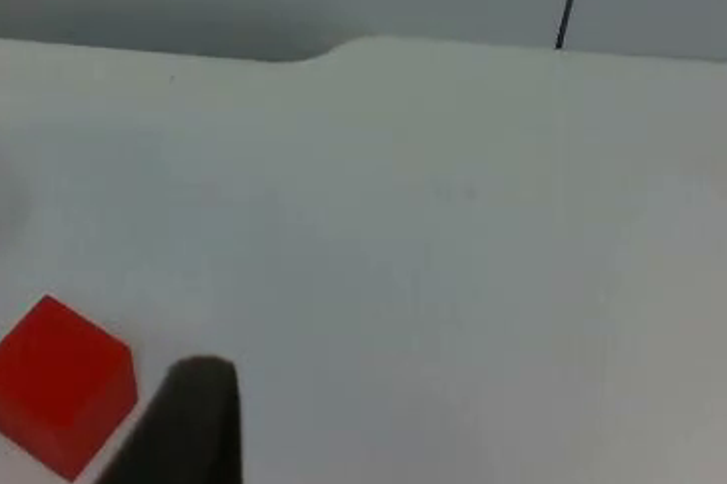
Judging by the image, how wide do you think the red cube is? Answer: 64 millimeters
